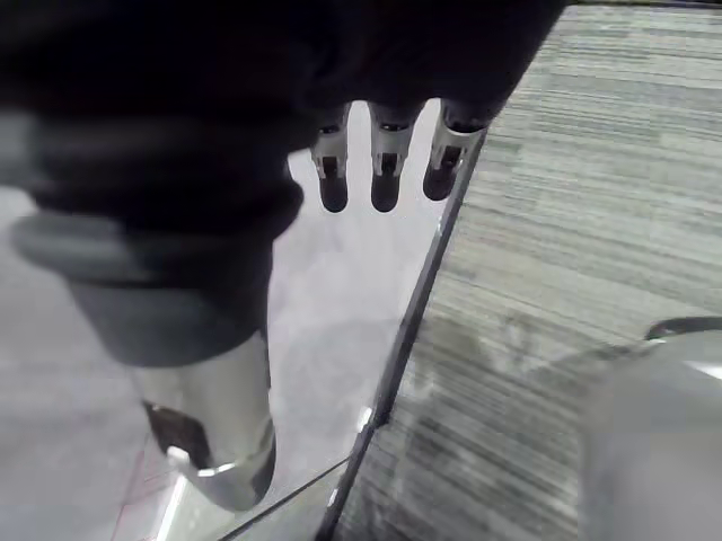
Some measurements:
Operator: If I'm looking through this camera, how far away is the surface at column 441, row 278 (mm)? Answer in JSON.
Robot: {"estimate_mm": 645}
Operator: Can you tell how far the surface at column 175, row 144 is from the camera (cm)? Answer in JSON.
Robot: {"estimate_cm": 4.7}
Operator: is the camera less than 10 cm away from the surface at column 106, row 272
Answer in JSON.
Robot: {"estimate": true}
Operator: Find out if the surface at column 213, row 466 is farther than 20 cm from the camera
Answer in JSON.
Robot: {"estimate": false}
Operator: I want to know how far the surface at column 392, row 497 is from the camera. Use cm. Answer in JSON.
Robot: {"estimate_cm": 59.7}
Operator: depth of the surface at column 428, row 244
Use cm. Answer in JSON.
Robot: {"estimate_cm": 66.2}
